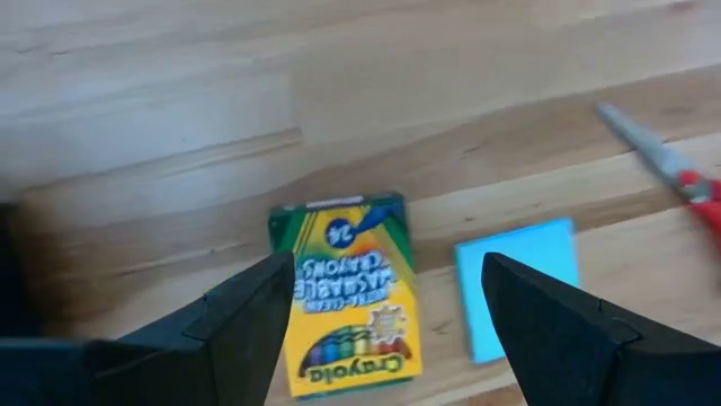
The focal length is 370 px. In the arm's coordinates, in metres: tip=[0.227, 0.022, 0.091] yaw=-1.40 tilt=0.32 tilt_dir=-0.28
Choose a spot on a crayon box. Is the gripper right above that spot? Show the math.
Crayon box: at (343, 299)
Where the gripper would land: (360, 233)
Offset right in the picture: about -0.009 m
Offset up in the picture: about -0.036 m
Picture right, in the arm's axes = (cos(yaw), sin(yaw)) = (cos(-1.40), sin(-1.40)) = (0.170, -0.985)
Picture up, in the arm's axes = (-sin(yaw), cos(yaw)) = (0.985, 0.170)
Move = offset right * picture right + offset up * picture up = -0.009 * (0.170, -0.985) + (-0.036) * (0.985, 0.170) = (-0.037, 0.003) m
Target = tip + move = (0.227, 0.022) + (-0.037, 0.003) = (0.190, 0.025) m
Length of the move = sqrt((-0.037)^2 + 0.003^2) = 0.037 m
Lined up (within 0.02 m)? 0.037 >= 0.02, so no
